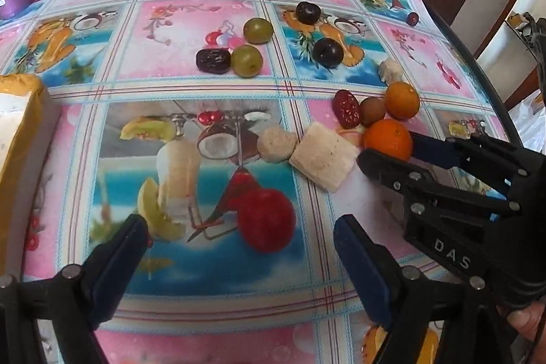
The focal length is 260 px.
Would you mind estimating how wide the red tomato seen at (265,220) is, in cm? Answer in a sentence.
A gripper closing on the red tomato seen at (265,220) needs an opening of about 2.9 cm.

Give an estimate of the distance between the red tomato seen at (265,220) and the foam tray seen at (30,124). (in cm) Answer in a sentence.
The segment joining the red tomato seen at (265,220) and the foam tray seen at (30,124) has a length of 14.5 cm.

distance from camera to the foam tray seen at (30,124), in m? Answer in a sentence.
Relative to the camera, the foam tray seen at (30,124) sits at a depth of 0.120 m.

